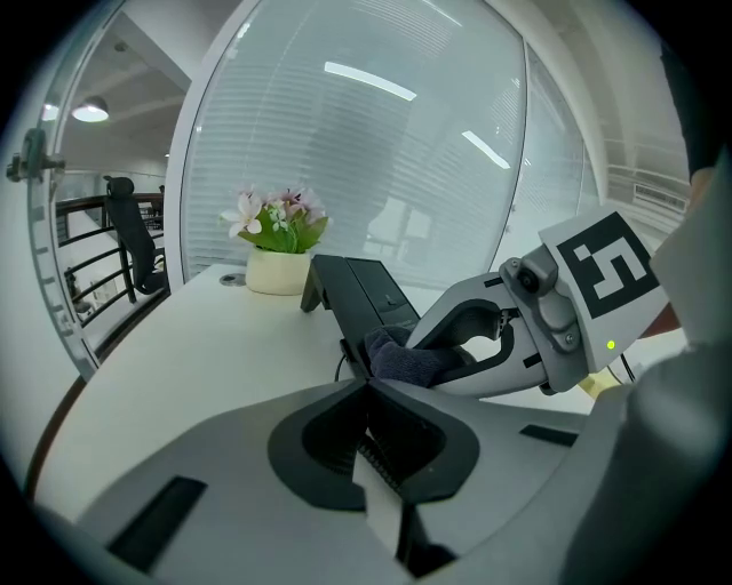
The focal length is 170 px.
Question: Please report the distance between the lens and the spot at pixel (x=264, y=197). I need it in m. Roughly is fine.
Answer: 0.26 metres

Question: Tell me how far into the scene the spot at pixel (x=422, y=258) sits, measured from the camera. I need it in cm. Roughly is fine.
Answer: 55 centimetres

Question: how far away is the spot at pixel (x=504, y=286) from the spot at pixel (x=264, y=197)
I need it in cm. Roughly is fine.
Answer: 37 centimetres

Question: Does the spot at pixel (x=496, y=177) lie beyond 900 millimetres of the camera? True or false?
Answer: False

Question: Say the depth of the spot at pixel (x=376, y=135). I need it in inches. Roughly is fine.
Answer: 14 inches

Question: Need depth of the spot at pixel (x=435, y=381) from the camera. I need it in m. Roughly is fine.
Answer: 0.12 metres

